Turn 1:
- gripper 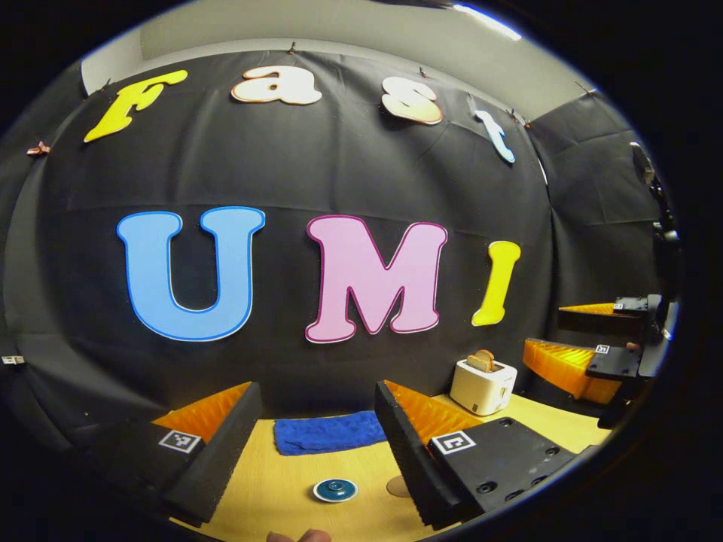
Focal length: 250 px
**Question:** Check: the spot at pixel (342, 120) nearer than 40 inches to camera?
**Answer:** Yep.

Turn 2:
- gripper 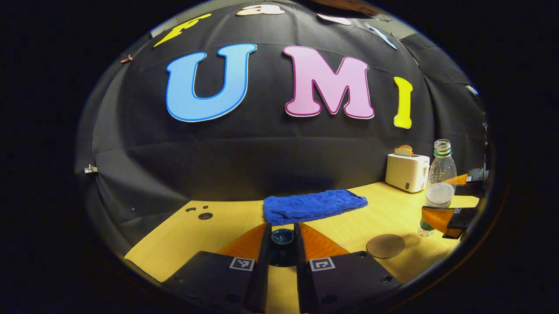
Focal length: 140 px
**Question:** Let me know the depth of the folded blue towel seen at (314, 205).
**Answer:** Approximately 17.2 inches.

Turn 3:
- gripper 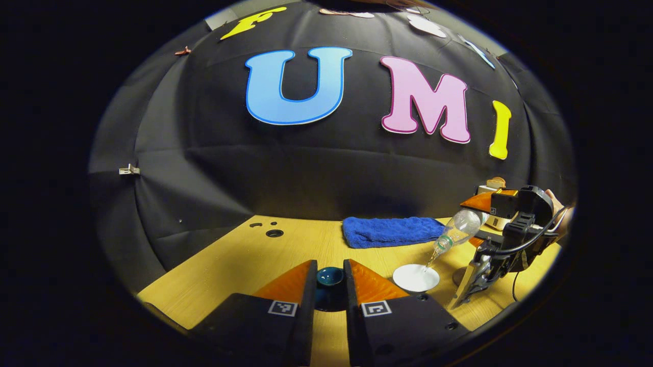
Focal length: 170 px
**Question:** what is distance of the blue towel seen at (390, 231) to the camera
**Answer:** Approximately 17.4 inches.

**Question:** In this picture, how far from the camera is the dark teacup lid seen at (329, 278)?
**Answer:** Approximately 4.6 inches.

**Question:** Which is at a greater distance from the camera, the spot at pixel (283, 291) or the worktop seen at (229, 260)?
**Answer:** The worktop seen at (229, 260).

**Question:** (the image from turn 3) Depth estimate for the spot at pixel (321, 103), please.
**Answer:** Approximately 15.0 inches.

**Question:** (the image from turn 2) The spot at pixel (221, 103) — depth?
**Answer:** Approximately 13.7 inches.

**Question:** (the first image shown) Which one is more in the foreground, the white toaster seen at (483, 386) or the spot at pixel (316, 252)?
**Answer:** The spot at pixel (316, 252).

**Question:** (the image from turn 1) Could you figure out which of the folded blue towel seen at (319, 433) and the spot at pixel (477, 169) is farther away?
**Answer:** The spot at pixel (477, 169).

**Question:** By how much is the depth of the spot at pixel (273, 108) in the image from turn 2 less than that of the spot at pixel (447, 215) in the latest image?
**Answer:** 5.4 inches.

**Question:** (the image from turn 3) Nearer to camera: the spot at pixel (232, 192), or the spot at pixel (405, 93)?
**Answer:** The spot at pixel (405, 93).

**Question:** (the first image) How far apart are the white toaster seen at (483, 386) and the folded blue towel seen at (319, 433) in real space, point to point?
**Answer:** Approximately 18.9 inches.

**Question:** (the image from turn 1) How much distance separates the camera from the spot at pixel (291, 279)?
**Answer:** Approximately 18.6 inches.

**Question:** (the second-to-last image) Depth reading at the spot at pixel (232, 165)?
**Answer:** Approximately 17.5 inches.

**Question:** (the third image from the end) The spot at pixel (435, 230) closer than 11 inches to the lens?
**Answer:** Nope.

